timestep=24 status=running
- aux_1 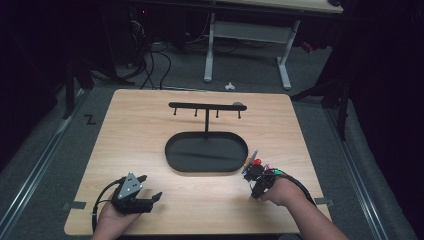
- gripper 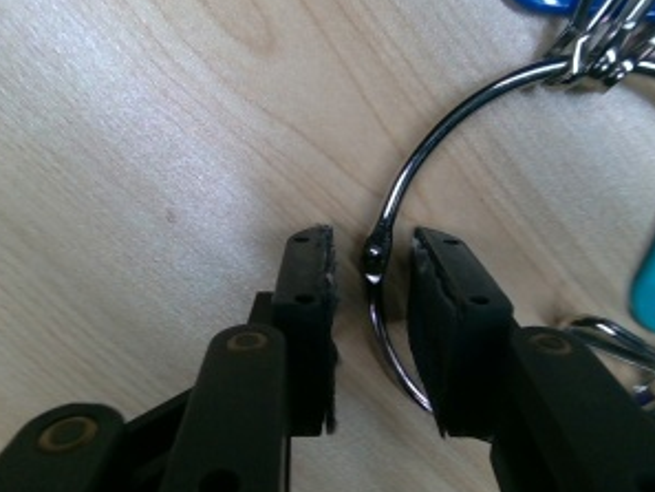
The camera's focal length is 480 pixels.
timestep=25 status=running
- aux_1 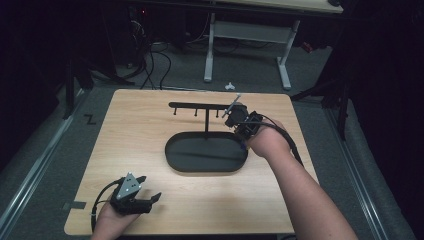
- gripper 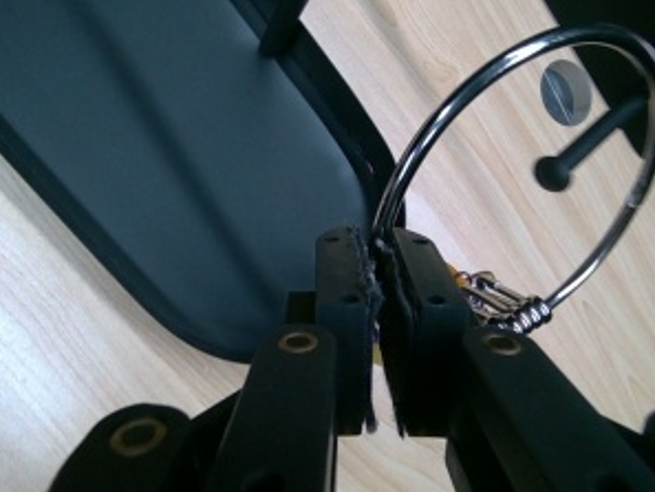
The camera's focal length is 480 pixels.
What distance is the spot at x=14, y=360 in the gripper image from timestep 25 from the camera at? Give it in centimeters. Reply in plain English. About 23.2 centimetres from the camera.
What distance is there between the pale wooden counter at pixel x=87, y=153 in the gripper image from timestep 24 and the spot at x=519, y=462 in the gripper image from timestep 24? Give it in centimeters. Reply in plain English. ~9.7 centimetres
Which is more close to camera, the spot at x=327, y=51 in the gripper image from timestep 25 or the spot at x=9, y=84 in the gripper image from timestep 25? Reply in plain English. Looks like the spot at x=9, y=84 in the gripper image from timestep 25.
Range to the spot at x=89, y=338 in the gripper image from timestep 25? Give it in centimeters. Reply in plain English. Approximately 24.3 centimetres.
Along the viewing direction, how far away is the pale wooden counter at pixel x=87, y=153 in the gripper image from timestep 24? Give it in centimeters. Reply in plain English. The depth is 10.0 centimetres.
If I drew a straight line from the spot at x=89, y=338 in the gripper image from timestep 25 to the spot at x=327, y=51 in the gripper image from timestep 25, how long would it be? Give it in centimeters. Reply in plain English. Estimated: 21.1 centimetres.
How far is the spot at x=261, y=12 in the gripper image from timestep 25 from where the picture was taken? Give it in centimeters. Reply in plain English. The spot at x=261, y=12 in the gripper image from timestep 25 sits about 27.3 centimetres away.
